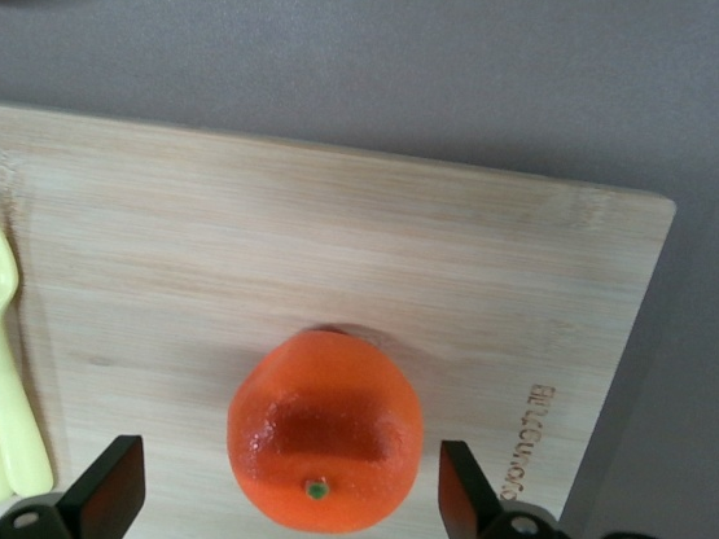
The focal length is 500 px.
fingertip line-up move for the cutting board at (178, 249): left: 5cm, then up: 7cm
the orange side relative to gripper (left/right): right
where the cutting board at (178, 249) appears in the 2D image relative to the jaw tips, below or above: above
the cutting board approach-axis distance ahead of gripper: 5cm
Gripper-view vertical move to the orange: up
